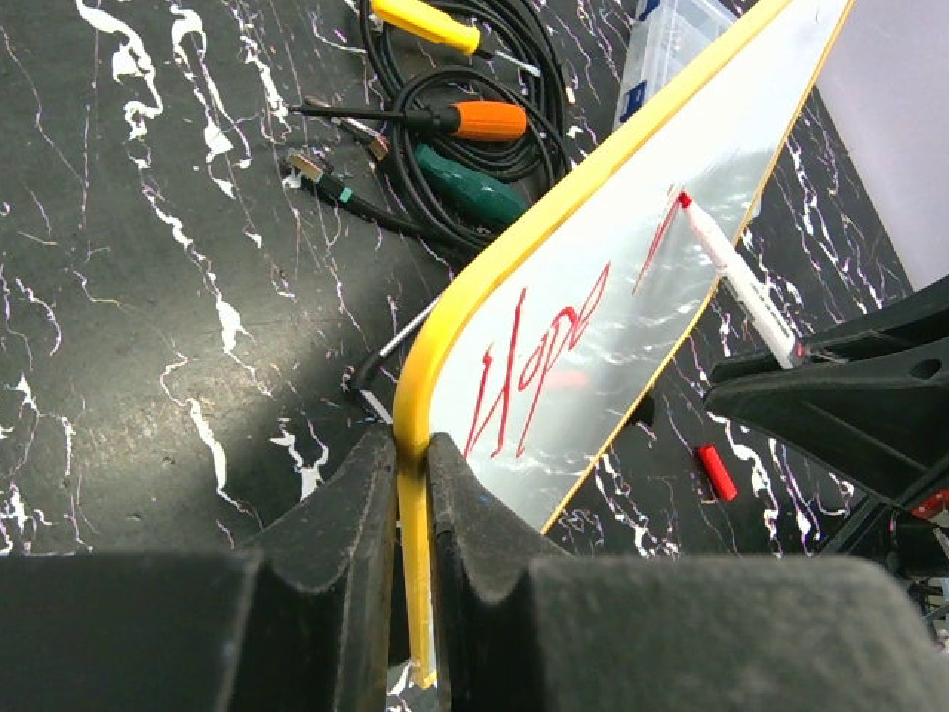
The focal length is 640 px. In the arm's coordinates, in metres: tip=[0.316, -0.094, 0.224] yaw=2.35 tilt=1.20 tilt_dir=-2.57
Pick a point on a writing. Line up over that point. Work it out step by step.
Writing: at (568, 322)
Spot straight below the gripper: (223, 495)
Gap right in the image ~ 0.054 m
Gap up in the image ~ 0.039 m
Image right, in the arm's axes = (cos(yaw), sin(yaw)) = (cos(2.35), sin(2.35)) = (-0.703, 0.711)
Image up, in the arm's axes = (-sin(yaw), cos(yaw)) = (-0.711, -0.703)
Move = gap right * image right + gap up * image up = 0.054 * (-0.703, 0.711) + 0.039 * (-0.711, -0.703) = (-0.066, 0.011) m
Goal = tip + move = (0.316, -0.094) + (-0.066, 0.011) = (0.250, -0.083) m
Length of the move = sqrt((-0.066)**2 + 0.011**2) = 0.067 m
Lined up already (within 0.02 m)? 0.067 >= 0.02, so no
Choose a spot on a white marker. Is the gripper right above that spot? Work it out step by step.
White marker: at (748, 289)
Spot straight below the gripper: (223, 495)
Gap right in the image ~ 0.145 m
Gap up in the image ~ 0.067 m
Image right, in the arm's axes = (cos(yaw), sin(yaw)) = (cos(2.35), sin(2.35)) = (-0.703, 0.711)
Image up, in the arm's axes = (-sin(yaw), cos(yaw)) = (-0.711, -0.703)
Move = gap right * image right + gap up * image up = 0.145 * (-0.703, 0.711) + 0.067 * (-0.711, -0.703) = (-0.150, 0.056) m
Goal = tip + move = (0.316, -0.094) + (-0.150, 0.056) = (0.166, -0.038) m
Length of the move = sqrt((-0.150)**2 + 0.056**2) = 0.160 m
Lined up (within 0.02 m)? 0.160 >= 0.02, so no
